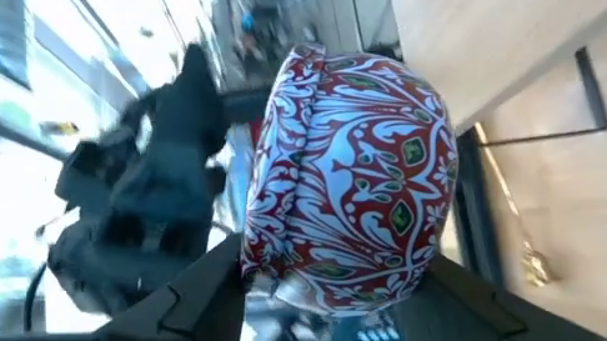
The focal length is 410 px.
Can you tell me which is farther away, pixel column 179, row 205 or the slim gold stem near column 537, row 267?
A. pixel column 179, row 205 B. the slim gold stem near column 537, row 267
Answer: B.
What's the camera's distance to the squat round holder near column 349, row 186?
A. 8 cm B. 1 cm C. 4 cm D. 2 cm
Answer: A.
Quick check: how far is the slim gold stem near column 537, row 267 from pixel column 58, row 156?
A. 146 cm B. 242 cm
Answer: B.
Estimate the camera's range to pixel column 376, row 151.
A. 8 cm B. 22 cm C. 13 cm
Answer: A.
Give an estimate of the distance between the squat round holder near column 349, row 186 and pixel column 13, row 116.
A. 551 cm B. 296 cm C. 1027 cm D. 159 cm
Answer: B.
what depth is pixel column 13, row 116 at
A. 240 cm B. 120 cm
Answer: A.
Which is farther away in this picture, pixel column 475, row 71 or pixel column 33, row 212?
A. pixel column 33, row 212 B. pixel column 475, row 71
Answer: A.
